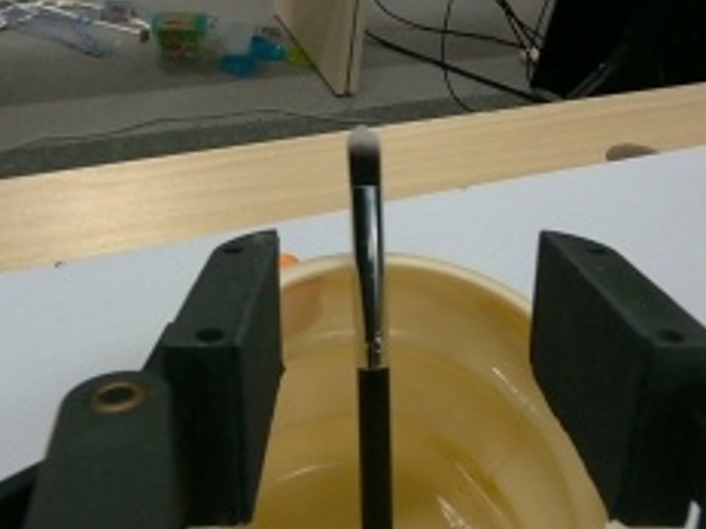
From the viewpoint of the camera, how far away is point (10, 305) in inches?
10.27

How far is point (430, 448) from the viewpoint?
0.199 m

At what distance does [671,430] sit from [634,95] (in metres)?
0.478

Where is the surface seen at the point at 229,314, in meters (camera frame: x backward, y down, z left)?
(-0.081, 0.006, 0.015)

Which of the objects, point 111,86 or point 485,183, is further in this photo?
point 111,86

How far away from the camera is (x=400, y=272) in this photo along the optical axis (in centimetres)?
15.6

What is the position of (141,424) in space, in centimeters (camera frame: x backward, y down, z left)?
(-6.5, 1.6, 2.1)

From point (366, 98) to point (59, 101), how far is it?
0.759 metres

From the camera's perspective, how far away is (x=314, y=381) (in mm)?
179

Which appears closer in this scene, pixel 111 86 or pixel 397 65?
pixel 111 86

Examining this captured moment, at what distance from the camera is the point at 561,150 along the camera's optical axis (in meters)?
0.423

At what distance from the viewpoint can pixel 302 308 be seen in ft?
0.525

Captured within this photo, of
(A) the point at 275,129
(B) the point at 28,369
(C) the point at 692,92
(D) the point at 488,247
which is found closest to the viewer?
(B) the point at 28,369

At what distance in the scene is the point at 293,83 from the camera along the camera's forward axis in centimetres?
177.0

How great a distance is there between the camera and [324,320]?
0.542 feet

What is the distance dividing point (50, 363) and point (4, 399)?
2.0cm

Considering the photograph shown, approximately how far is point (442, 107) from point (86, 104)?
890mm

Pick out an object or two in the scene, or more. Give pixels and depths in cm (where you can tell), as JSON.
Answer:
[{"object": "holder", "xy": [564, 512], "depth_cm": 15.6}, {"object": "brush", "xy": [369, 269]}]
